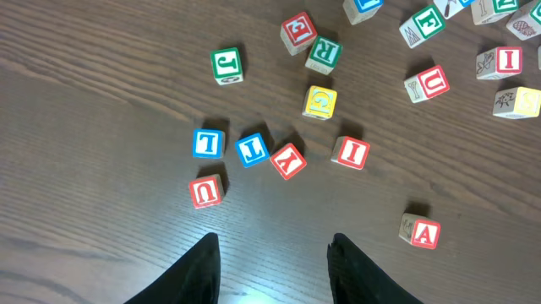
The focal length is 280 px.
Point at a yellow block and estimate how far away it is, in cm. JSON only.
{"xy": [322, 96], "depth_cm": 30.0}
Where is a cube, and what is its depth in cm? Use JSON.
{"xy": [423, 25], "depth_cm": 30.3}
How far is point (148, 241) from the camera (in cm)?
32.7
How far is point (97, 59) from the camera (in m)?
0.322
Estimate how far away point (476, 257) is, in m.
0.342
